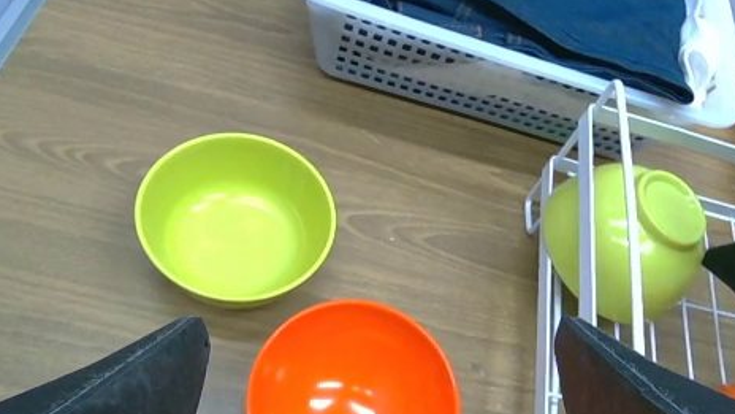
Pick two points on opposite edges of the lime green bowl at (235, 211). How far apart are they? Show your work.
Physical size ≈ 11.2 cm
Opposite edges: (135, 219), (335, 219)
Size in the image = 335 − 135 = 200 px
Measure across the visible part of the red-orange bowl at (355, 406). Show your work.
Physical size ≈ 11.2 cm
Opposite edges: (246, 407), (460, 407)
Size in the image = 460 − 246 = 214 px
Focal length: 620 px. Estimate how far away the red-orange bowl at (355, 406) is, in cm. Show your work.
Distance = focal length × physical size ÷ size in the image = 620 × 11.2 ÷ 214 = 32.4 cm
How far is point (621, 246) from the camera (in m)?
0.356
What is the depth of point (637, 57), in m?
0.425
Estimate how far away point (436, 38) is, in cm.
39.9
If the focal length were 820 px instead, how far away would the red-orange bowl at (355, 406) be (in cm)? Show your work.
Distance = focal length × physical size ÷ size in the image = 820 × 11.2 ÷ 214 = 42.9 cm
